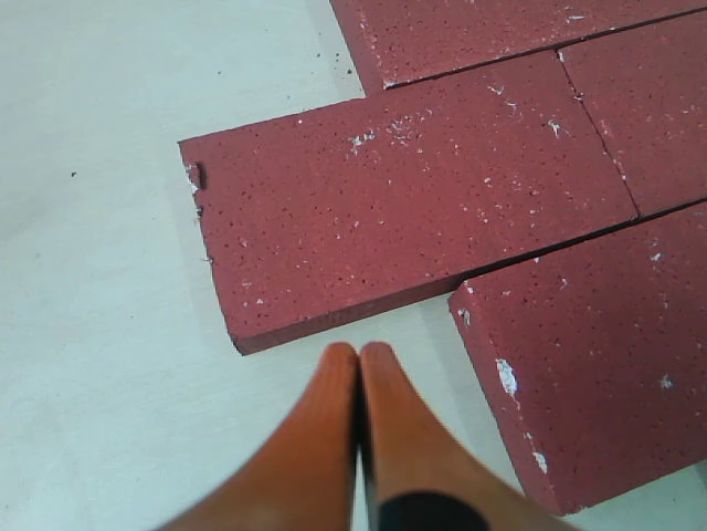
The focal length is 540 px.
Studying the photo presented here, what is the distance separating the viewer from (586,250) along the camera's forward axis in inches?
11.68

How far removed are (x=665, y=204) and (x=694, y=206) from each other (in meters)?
0.016

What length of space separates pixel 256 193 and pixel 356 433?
21.8 cm

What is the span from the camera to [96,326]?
1.041ft

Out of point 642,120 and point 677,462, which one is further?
point 642,120

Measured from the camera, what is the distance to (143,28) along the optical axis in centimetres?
38.7

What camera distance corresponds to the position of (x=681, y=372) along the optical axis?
0.277 m

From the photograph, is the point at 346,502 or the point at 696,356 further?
the point at 696,356

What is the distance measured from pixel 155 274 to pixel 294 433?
10.71 inches

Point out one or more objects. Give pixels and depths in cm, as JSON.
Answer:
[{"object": "second-row brick", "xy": [398, 199], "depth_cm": 30.1}, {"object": "third-row brick", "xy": [602, 354], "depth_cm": 27.8}]

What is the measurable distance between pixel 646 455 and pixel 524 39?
0.798ft

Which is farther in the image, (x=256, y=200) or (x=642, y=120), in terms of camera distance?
(x=642, y=120)

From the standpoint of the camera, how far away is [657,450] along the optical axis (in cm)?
26.4

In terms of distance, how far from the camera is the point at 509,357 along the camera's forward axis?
10.83 inches

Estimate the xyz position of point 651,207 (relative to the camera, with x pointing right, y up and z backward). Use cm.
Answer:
(16.8, 1.9, -30.9)

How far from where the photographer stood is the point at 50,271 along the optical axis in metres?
0.327

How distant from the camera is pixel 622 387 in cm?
27.3

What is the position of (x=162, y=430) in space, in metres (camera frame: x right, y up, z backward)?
(-0.103, -0.104, -0.301)
